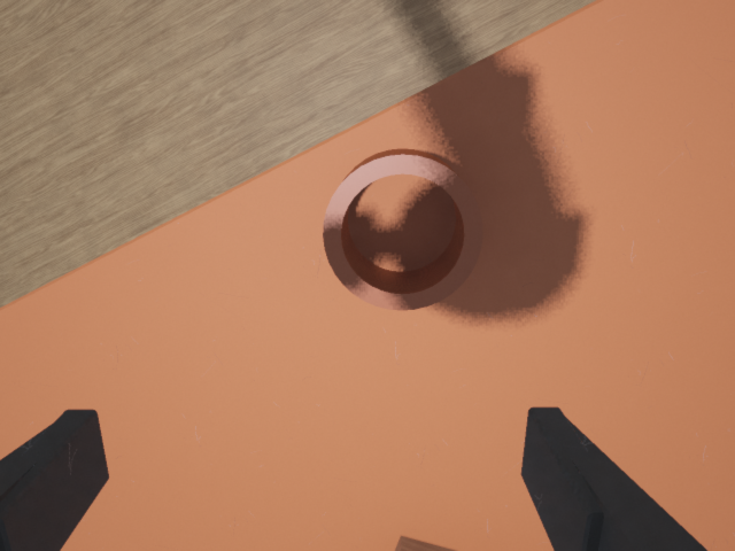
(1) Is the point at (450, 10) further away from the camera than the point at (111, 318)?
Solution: yes
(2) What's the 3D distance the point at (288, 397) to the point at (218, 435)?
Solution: About 2.8 in, straight-line.
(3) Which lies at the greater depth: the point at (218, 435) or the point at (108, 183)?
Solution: The point at (108, 183) is deeper.
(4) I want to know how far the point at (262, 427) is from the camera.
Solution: I'd say 16.7 in.
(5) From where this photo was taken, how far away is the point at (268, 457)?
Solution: It's about 17.0 in away.
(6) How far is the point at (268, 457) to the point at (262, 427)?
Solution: Close to 1.1 in.
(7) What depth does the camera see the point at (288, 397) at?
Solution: Estimated at 16.3 in.
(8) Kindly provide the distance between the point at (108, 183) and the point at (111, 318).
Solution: 42.4 in or so.
